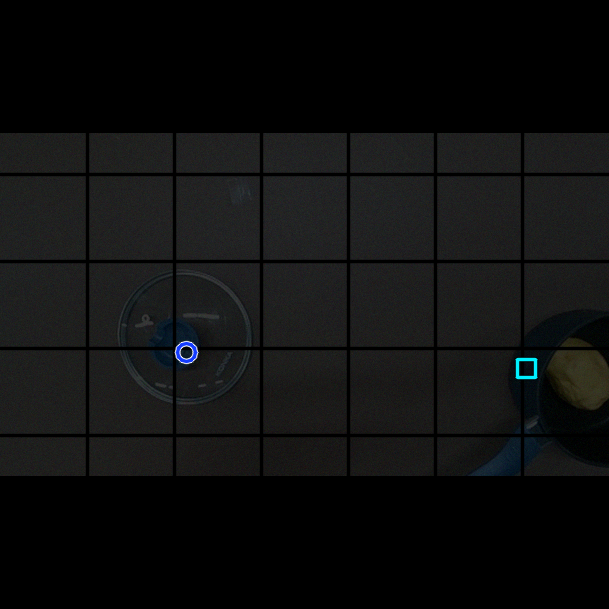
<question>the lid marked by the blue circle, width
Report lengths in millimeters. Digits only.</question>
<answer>173</answer>
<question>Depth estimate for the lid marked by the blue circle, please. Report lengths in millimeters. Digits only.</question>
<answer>520</answer>
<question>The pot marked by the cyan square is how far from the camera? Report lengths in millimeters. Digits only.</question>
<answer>500</answer>
